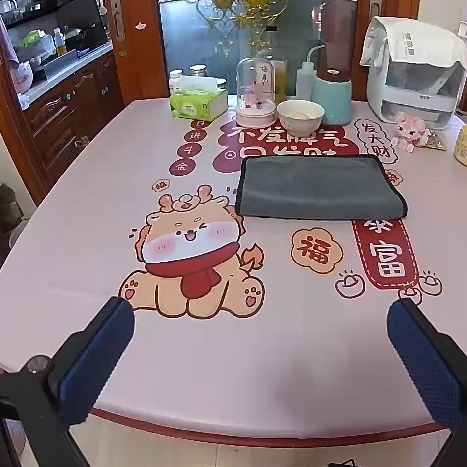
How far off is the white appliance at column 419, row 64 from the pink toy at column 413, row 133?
roughly 18.7 centimetres

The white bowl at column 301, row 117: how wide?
roughly 9.7 centimetres

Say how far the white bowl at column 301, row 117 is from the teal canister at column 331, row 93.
roughly 10.1 centimetres

